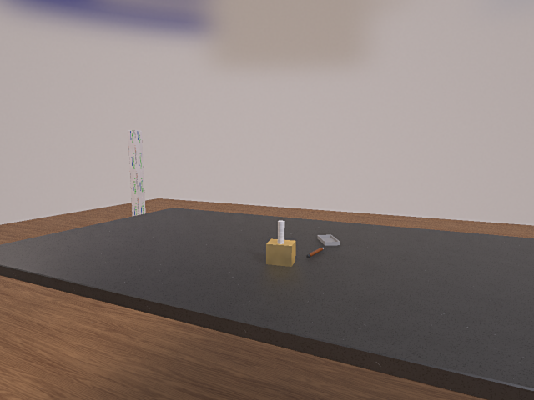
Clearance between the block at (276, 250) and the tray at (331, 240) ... 180 mm
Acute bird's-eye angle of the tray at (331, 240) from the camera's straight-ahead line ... 6 degrees
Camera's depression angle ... 8 degrees
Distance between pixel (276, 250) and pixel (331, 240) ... 303 mm
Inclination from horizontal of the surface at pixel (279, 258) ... 90 degrees
